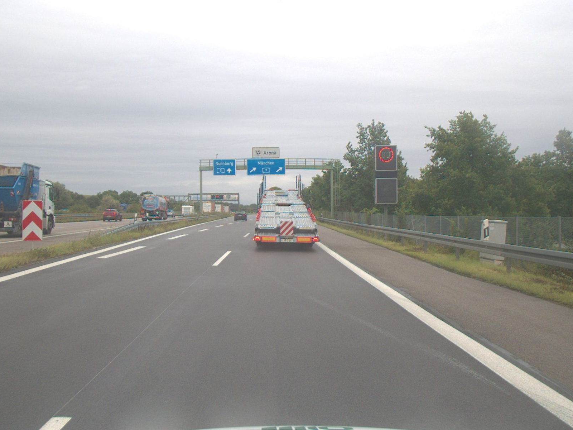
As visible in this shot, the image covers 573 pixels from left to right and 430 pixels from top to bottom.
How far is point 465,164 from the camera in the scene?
4717 centimetres

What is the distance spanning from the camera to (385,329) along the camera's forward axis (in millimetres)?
7713

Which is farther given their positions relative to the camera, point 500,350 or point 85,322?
point 85,322

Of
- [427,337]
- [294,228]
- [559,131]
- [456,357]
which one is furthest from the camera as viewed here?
[559,131]

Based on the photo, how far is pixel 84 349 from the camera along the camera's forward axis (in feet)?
21.1

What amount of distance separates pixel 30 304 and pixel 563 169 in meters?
63.1

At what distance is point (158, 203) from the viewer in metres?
75.6

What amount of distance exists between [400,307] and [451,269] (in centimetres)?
773

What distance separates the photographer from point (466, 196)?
46.9 m

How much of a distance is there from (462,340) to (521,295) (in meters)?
5.05

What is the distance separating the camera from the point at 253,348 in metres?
6.58

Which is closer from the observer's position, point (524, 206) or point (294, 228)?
point (294, 228)

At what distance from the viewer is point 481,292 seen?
11610mm

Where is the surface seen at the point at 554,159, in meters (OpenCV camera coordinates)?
(28.70, -5.69, 62.37)

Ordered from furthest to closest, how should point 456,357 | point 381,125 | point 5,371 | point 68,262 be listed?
1. point 381,125
2. point 68,262
3. point 456,357
4. point 5,371

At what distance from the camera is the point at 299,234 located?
21905 mm

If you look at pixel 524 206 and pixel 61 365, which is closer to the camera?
pixel 61 365

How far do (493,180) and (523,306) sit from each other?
4188cm

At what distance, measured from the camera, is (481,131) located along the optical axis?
47309 millimetres

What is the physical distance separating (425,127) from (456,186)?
6.60m

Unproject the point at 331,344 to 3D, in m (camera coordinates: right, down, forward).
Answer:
(0.52, 1.44, 6.77)

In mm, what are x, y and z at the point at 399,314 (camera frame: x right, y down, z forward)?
(1755, 1470, 8983)

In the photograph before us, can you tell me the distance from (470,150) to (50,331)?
44.1 m
